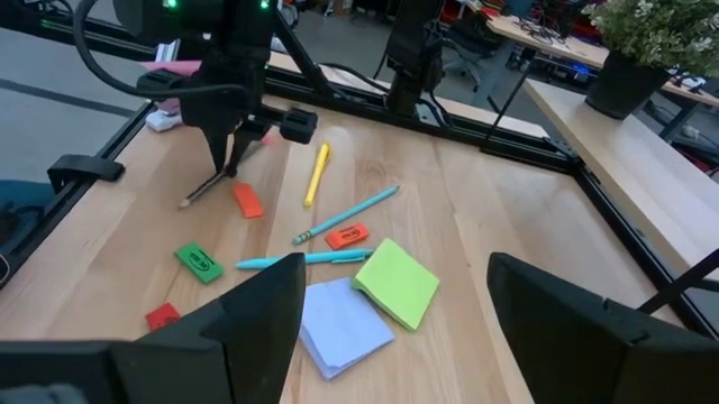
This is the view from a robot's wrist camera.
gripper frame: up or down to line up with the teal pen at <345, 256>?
The gripper should go down.
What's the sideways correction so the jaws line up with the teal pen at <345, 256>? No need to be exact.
Best guess: 3 cm left.
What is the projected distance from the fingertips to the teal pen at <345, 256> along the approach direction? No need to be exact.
That'd be 24 cm.
